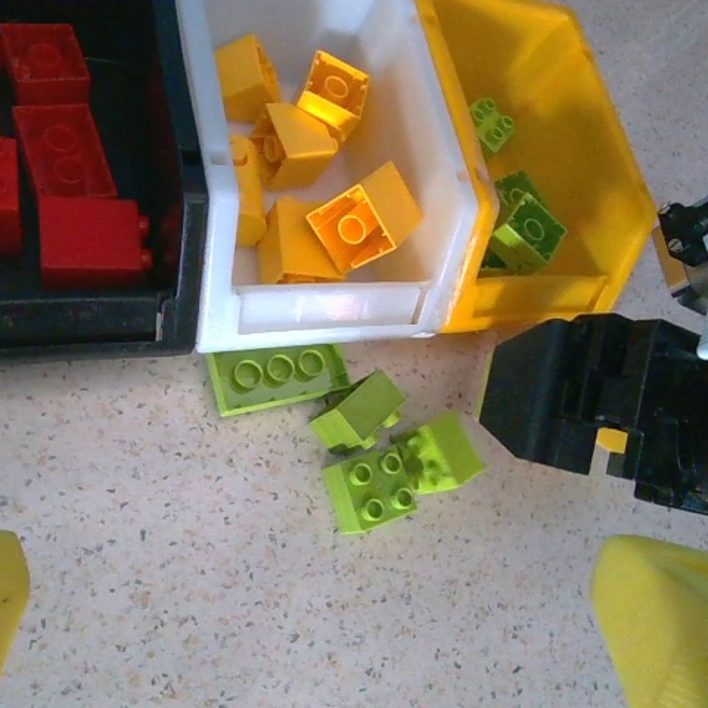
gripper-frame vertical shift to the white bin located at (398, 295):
2.4 cm down
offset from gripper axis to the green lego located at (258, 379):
2.2 cm left; 5.6 cm down
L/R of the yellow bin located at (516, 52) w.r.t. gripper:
right
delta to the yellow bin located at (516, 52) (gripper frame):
12.5 cm right; 7.9 cm up; 32.8 cm forward
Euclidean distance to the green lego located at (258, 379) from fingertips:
16.9 cm
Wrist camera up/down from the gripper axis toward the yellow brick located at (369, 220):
up
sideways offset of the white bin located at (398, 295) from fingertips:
4.1 cm right
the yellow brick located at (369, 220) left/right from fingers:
2.6 cm right
